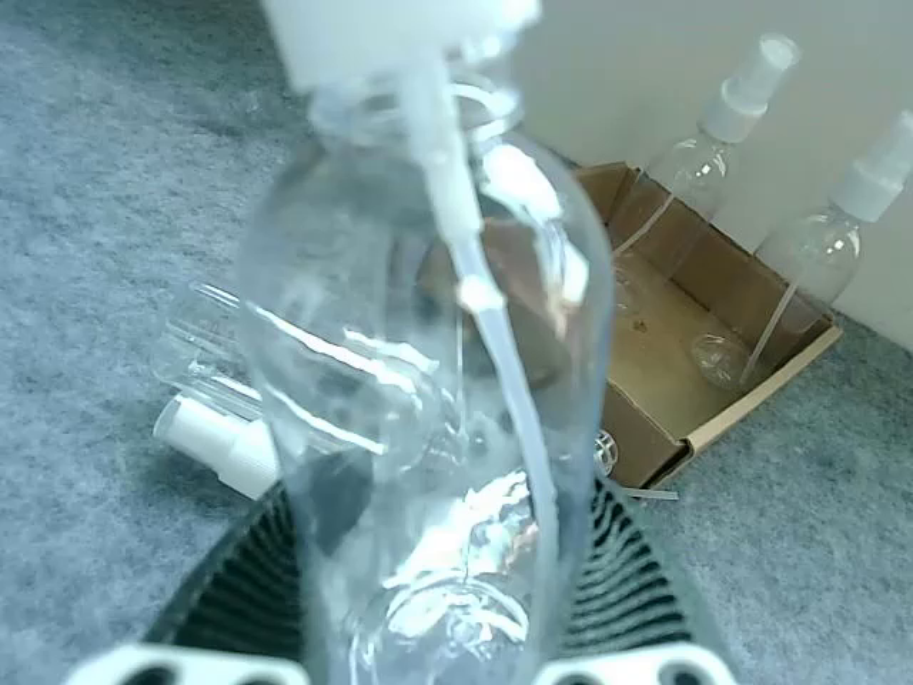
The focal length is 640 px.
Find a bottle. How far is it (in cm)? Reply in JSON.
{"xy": [806, 260], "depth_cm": 28.6}
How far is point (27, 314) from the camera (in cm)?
23.2
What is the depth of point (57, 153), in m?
0.30
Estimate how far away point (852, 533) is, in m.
0.28
